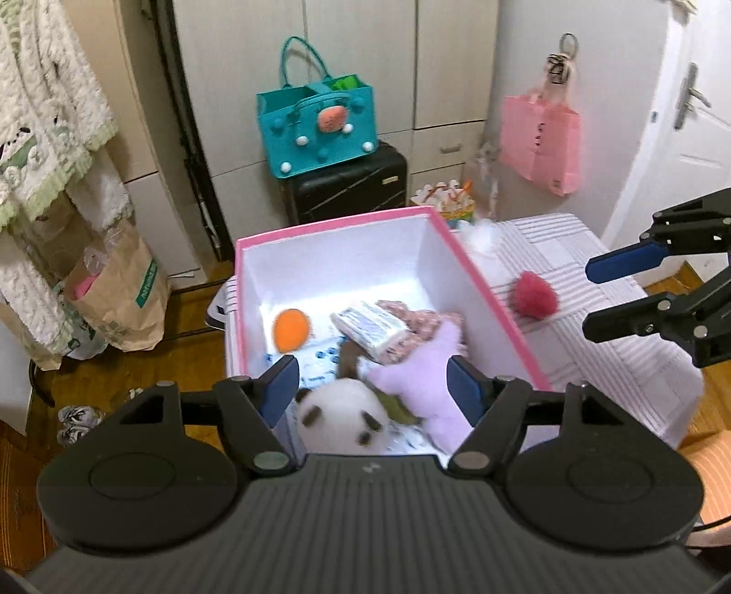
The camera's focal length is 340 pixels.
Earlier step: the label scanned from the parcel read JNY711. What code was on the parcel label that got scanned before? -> JNY711
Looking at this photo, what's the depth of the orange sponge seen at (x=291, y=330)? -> 33.4 cm
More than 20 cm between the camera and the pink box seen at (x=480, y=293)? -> yes
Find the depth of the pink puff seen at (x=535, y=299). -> 36.5 cm
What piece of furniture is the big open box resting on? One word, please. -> Table
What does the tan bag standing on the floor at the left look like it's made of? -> Brown paper
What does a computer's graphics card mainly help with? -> Rendering images and video
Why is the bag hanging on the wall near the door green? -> The bag hanging near the door is actually pink, not green.
